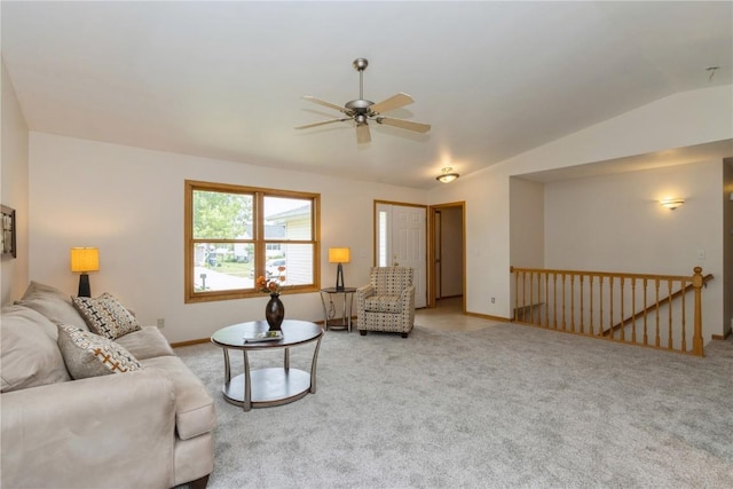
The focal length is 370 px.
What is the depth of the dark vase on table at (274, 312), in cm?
313.3
